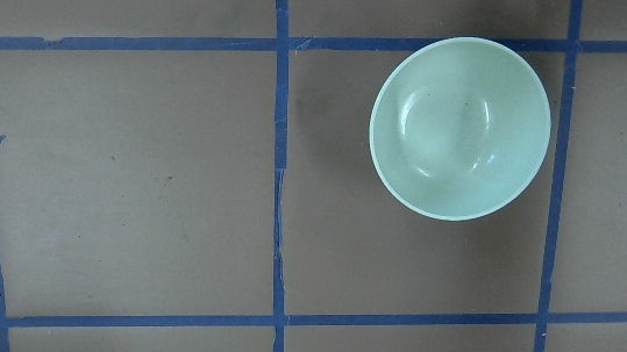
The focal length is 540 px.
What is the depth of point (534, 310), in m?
0.490
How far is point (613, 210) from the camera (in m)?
0.474
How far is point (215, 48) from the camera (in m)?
0.440
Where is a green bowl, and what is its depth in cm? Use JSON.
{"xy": [461, 119], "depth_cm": 45.2}
